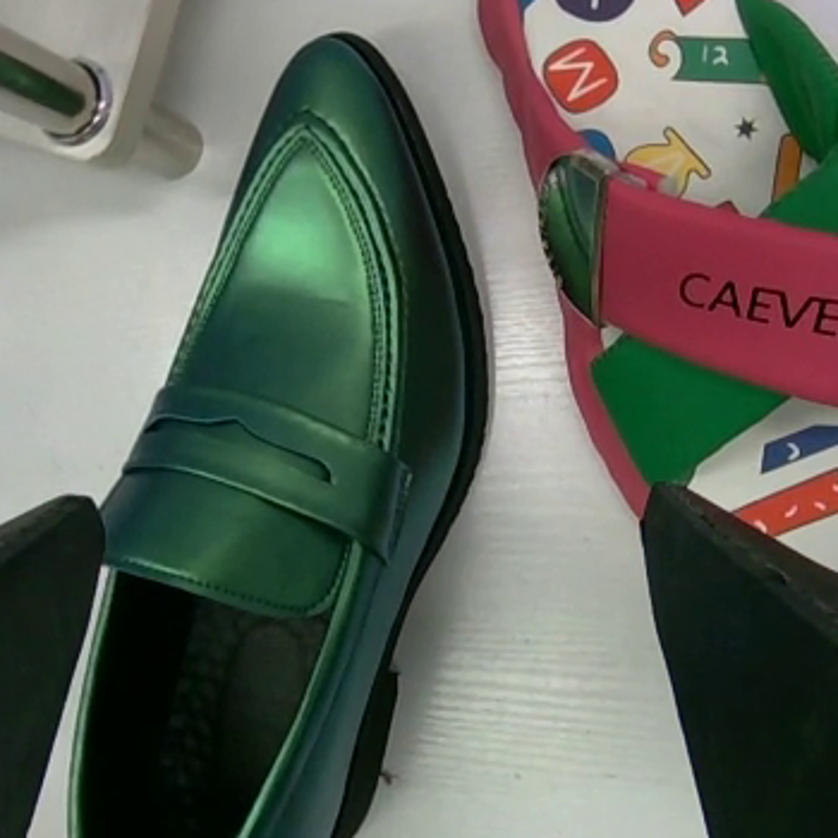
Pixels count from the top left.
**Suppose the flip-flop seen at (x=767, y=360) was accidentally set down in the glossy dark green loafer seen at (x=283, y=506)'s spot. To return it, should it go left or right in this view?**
Right.

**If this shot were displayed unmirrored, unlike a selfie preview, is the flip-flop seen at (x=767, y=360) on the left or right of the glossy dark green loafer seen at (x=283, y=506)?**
Right.

